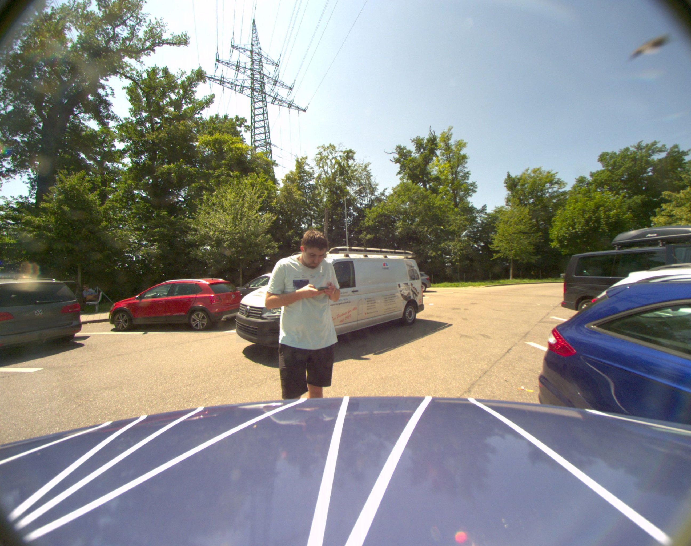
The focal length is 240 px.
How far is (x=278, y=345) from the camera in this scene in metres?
1.85

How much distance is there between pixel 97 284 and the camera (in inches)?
693

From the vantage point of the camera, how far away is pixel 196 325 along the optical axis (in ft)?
22.3

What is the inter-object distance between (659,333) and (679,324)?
9cm

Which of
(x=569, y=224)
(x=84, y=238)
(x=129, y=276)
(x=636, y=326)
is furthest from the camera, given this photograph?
(x=569, y=224)

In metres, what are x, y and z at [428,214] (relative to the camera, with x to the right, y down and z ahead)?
(10.73, -8.03, 31.92)

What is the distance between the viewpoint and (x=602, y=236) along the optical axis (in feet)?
78.5

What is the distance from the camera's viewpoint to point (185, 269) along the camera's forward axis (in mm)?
21166

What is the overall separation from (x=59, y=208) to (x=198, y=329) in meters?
11.5

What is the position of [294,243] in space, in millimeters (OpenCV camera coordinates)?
(-4954, -3021, 22854)

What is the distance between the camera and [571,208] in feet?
87.0

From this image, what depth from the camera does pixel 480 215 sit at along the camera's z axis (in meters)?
38.7

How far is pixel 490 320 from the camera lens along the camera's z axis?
7.67m

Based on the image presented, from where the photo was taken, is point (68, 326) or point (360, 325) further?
point (68, 326)

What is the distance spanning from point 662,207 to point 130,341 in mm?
27011

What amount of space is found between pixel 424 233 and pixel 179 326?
24.6 m

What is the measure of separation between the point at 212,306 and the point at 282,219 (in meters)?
18.1

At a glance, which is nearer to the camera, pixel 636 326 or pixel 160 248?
pixel 636 326

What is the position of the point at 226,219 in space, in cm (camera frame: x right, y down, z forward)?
(-781, -363, 1571)

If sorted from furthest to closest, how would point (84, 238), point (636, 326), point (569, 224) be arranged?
point (569, 224) > point (84, 238) > point (636, 326)

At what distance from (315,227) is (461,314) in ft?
75.8

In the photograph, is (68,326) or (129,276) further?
(129,276)

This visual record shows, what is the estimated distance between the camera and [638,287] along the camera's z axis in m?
3.43
